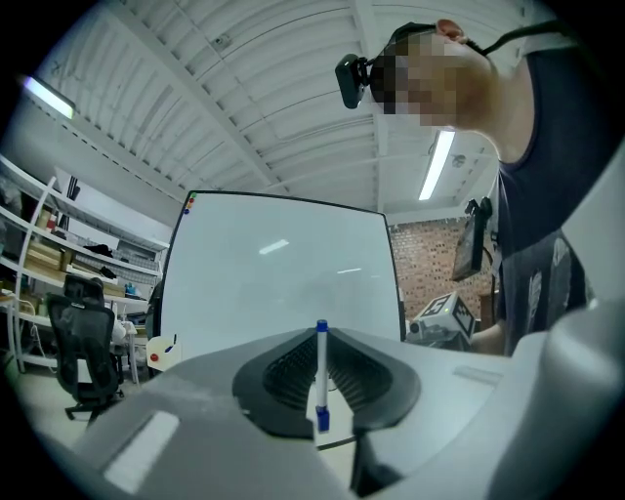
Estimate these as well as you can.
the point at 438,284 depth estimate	194.2 centimetres
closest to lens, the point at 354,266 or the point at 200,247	The point at 200,247
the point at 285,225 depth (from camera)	69.5 centimetres
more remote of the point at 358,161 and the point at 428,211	The point at 428,211
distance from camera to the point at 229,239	59.8 centimetres
